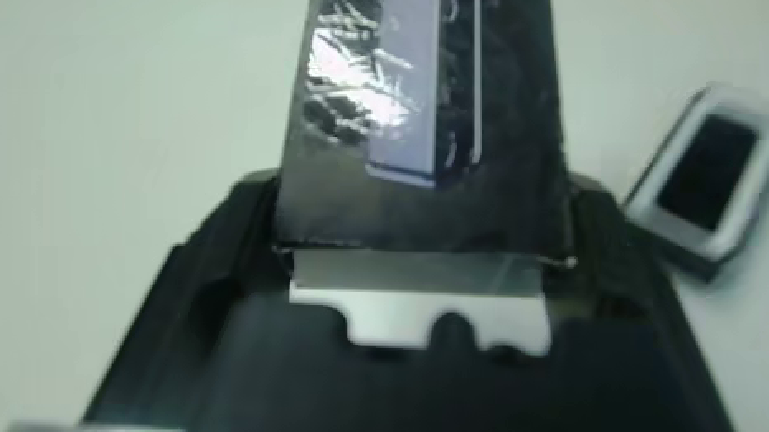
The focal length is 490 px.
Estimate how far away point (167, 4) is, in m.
0.36
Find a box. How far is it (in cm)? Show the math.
Pixel: (426, 140)
Edges: (299, 68), (557, 80)
Size in the image = √((557 − 299)² + (80 − 68)²) = 258 px
Physical size ≈ 5.3 cm
Depth = focal length × physical size / size in the image = 490 × 5.3 / 258 = 10.1 cm
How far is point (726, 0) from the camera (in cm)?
34.7
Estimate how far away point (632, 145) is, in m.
0.26
